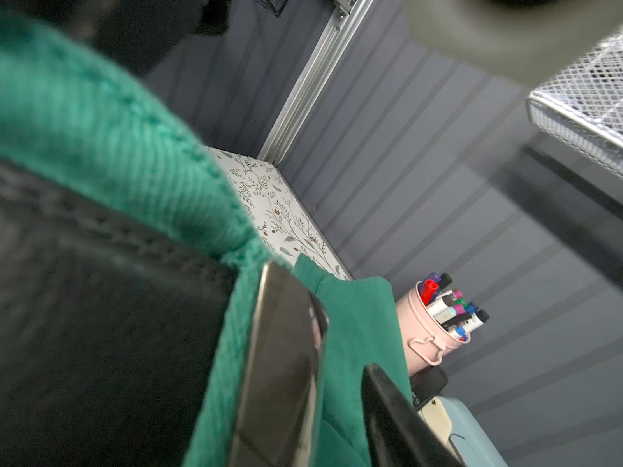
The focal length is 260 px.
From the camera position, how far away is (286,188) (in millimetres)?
640

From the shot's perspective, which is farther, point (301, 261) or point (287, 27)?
point (287, 27)

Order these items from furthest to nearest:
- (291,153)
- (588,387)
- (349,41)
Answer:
(291,153) > (349,41) > (588,387)

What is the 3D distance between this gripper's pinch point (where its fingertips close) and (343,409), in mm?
249

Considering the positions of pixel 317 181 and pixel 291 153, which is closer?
pixel 317 181

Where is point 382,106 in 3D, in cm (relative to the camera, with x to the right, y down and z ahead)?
(14.2, -24.1, 54.2)

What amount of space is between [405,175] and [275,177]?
303 mm

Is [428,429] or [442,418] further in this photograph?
[442,418]

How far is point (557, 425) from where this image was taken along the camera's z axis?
0.371 meters

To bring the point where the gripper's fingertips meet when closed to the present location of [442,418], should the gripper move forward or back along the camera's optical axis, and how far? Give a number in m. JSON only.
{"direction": "forward", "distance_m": 0.280}

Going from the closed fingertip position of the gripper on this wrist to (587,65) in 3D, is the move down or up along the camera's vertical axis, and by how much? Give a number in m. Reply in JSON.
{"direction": "up", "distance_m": 0.197}

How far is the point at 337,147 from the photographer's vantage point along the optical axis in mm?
615

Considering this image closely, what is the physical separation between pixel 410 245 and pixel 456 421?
9.87 inches

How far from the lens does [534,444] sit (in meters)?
0.385

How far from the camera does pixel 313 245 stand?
21.06 inches

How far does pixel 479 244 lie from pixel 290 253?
303 millimetres

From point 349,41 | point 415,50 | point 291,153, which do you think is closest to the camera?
point 415,50

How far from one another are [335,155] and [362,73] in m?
0.170

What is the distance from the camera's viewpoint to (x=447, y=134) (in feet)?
1.518

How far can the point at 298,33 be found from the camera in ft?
1.822

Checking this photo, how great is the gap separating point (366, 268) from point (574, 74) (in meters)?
0.384

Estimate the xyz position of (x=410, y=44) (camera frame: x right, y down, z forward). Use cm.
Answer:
(18.6, -33.4, 50.7)

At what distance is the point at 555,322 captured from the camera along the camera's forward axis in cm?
37.4

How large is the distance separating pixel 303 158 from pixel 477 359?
0.530m

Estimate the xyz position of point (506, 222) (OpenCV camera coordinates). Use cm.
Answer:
(28.5, -1.6, 40.8)

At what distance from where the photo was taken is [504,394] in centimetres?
40.7

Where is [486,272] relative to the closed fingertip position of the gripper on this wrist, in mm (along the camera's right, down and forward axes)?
(273, 6, 327)
